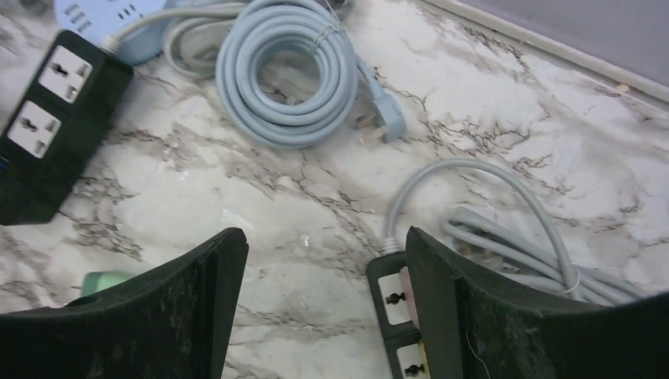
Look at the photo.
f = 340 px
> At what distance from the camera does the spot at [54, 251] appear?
29.0 cm.
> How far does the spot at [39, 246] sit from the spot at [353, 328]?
27.7 cm.
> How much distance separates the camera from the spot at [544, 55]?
31.2 cm.
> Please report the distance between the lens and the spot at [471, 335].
7.7 cm.
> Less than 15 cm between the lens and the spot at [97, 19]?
No.
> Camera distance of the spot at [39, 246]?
29.1 cm.
